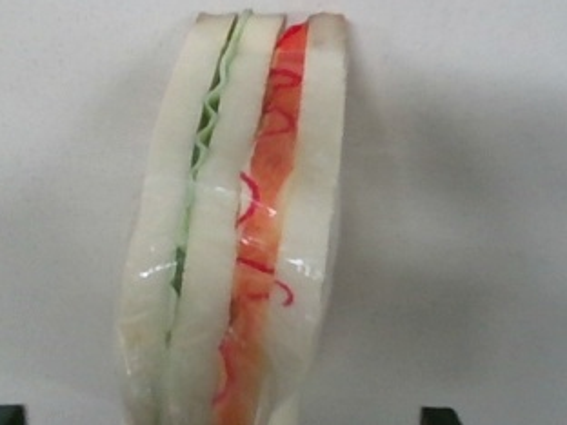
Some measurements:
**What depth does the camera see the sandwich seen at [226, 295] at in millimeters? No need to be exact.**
about 150 mm

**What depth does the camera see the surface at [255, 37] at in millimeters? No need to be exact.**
about 192 mm

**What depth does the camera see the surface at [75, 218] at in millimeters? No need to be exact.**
about 240 mm

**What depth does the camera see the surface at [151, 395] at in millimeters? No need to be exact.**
about 153 mm

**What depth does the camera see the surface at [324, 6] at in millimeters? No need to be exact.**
about 208 mm

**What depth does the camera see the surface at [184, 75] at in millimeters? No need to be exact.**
about 180 mm

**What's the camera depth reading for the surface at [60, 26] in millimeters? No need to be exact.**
about 217 mm

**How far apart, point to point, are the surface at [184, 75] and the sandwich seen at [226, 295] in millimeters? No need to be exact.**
about 62 mm

